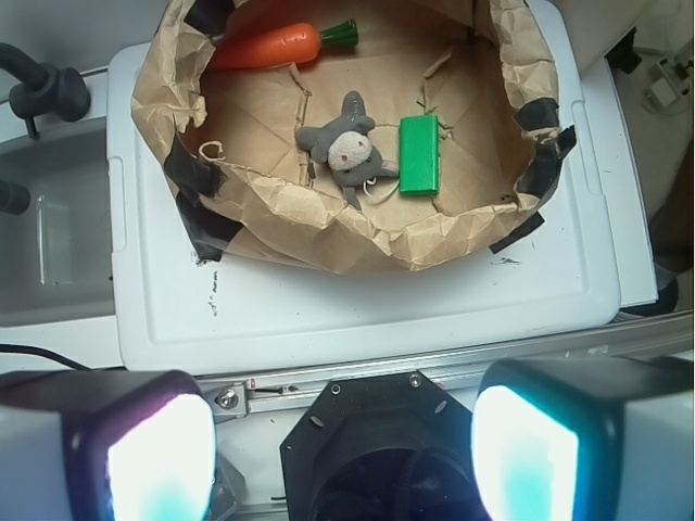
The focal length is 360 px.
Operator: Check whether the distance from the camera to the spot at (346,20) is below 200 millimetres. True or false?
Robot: False
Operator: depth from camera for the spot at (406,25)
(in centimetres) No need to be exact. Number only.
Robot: 28
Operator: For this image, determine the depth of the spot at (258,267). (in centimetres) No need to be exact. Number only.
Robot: 28
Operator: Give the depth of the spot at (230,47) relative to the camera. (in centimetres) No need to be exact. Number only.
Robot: 27
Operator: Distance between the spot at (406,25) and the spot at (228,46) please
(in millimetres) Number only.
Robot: 145
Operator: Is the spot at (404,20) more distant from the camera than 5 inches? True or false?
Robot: True
